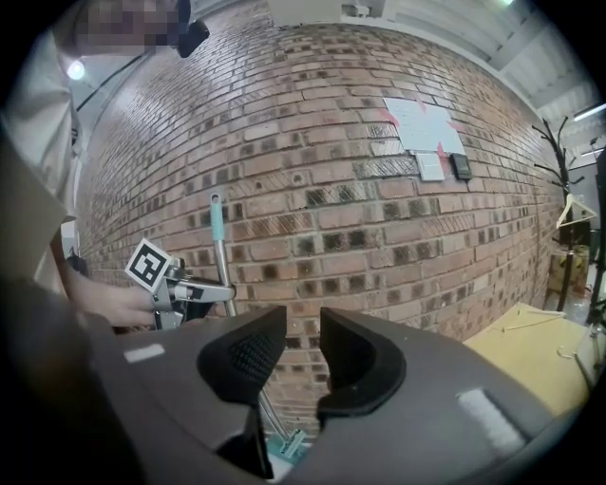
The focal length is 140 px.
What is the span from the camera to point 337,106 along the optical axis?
1.098ft

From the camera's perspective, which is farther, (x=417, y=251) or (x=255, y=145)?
(x=255, y=145)

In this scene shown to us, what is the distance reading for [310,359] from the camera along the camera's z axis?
398 mm

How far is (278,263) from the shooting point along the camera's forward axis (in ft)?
1.265

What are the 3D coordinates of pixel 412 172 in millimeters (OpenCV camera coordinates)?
(315, -200, 325)

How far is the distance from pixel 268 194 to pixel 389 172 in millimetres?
344

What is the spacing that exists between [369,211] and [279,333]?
351 mm

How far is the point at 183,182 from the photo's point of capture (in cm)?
40.9

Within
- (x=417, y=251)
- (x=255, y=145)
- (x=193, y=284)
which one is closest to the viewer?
(x=193, y=284)

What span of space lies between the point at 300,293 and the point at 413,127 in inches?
24.67

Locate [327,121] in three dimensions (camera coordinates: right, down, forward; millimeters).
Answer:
(72, -356, 343)

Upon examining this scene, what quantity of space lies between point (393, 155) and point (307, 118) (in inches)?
10.96

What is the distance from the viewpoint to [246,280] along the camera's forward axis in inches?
15.76

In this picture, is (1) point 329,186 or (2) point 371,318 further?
(1) point 329,186

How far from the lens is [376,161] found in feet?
1.106

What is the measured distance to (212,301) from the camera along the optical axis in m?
0.218

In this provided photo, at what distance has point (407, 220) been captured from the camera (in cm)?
33.9

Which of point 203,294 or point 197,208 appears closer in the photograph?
point 203,294

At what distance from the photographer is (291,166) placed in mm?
365

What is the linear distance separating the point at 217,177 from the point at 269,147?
19.0cm

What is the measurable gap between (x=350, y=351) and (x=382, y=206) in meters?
0.367

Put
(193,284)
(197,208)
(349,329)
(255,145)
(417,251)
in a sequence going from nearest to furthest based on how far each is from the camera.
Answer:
(349,329) → (193,284) → (417,251) → (255,145) → (197,208)

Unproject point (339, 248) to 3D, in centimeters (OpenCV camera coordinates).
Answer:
(9.5, 1.5, 36.6)
